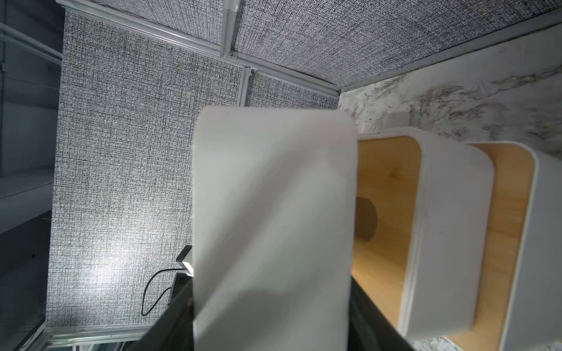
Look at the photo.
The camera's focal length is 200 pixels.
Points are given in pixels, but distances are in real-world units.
est. distance point 441,289 to point 207,216:
13.3 cm
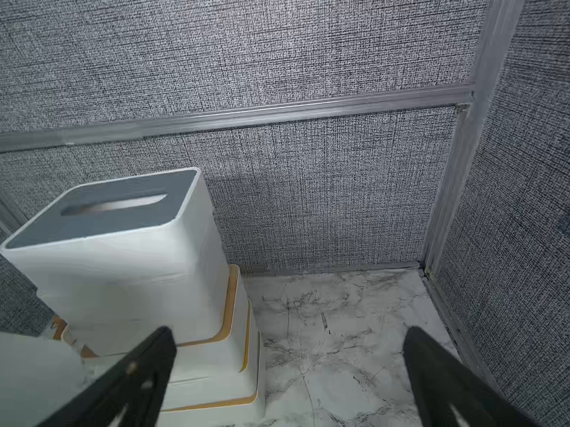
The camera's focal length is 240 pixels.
est. distance point 306,37 to point 313,308:
60.6 cm
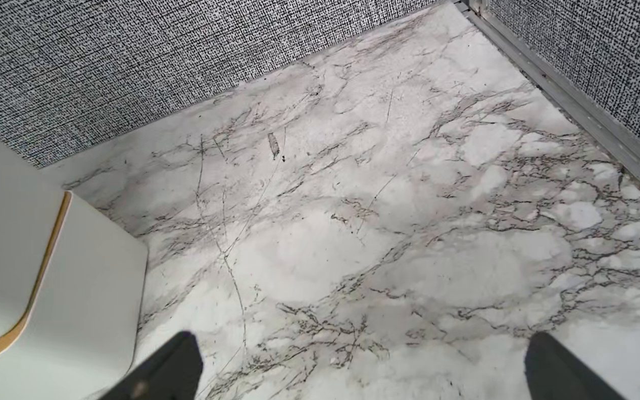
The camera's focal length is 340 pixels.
est. distance point 609,344 to point 277,9:
48.5 cm
